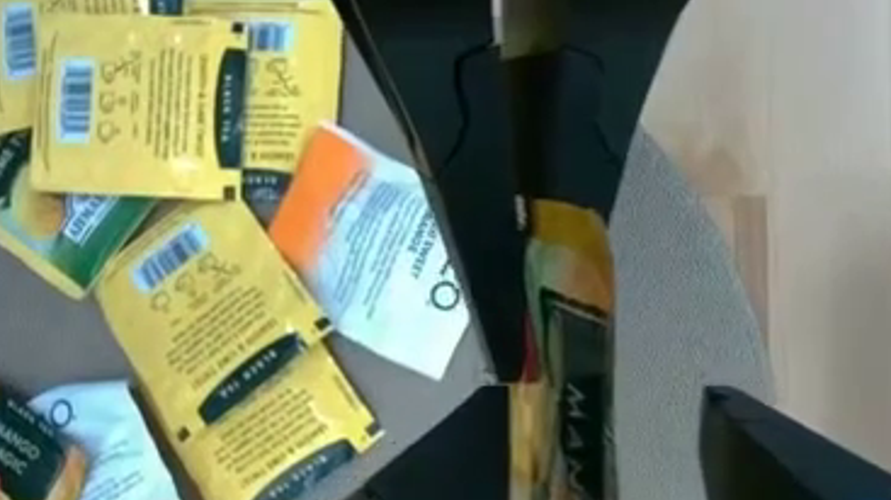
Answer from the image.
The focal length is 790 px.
The width of the yellow tea packet at [144, 76] is 0.073m.
From the lens, the yellow tea packet at [144, 76] is about 0.280m away.
Along the camera's viewing axis, the white packet at [353, 226] is 0.276m out.
The distance separating the white packet at [353, 226] and the yellow tea packet at [144, 76] is roughly 0.093m.
